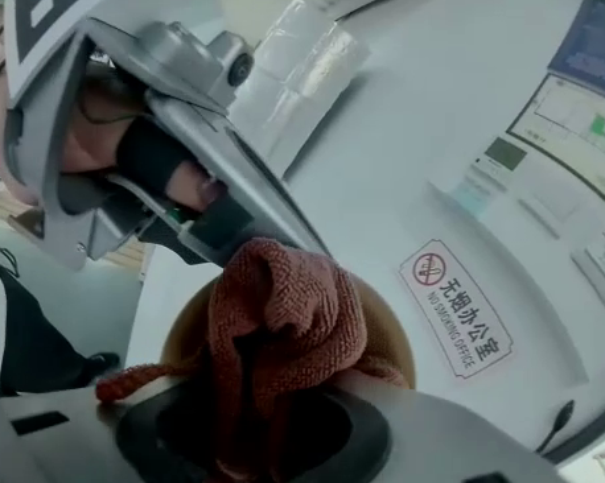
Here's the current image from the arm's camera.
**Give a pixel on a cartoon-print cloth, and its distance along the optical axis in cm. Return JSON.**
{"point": null, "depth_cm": null}

